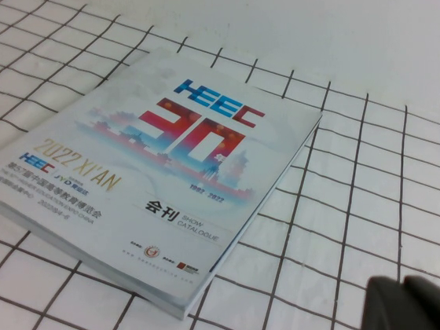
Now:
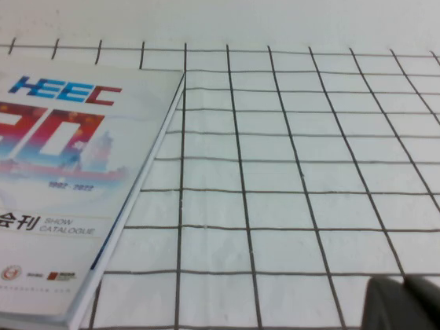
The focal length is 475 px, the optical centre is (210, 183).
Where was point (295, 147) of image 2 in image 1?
[402, 216]
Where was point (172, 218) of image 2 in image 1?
[277, 247]
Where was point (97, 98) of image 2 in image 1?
[243, 117]
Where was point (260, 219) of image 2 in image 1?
[351, 274]
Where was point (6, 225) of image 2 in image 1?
[154, 211]
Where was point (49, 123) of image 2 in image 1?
[200, 130]
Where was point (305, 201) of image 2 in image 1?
[395, 271]
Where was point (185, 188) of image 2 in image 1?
[294, 224]
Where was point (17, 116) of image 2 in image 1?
[177, 116]
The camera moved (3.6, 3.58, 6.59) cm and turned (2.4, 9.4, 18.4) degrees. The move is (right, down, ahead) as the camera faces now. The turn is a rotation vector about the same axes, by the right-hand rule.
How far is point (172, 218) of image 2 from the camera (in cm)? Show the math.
Match in image 1: (277, 247)
Lens distortion: small
Without the rotation = (277, 247) rotated by (-2.4, -9.4, -18.4) degrees = (220, 254)
Shift in x = 220 − 172 = 48 px
Pixels from centre = 220 − 210 = 10 px
Depth = (focal length × move right − pixels from centre × move ahead) ÷ shift = (475 × 3.6 − 10 × 6.59) ÷ 48 = (1710 − 65.9) ÷ 48 = 1644.1 ÷ 48 = 34.3 cm
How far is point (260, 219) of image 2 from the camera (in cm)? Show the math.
Match in image 1: (351, 274)
Lens distortion: small
Without the rotation = (351, 274) rotated by (-2.4, -9.4, -18.4) degrees = (295, 255)
Shift in y = 255 − 219 = 36 px
Pixels from centre = 255 − 183 = 72 px
Depth = (focal length × move down − pixels from centre × move ahead) ÷ shift = (475 × 3.58 − 72 × 6.59) ÷ 36 = (1700.5 − 474.48) ÷ 36 = 1226.02 ÷ 36 = 34.1 cm
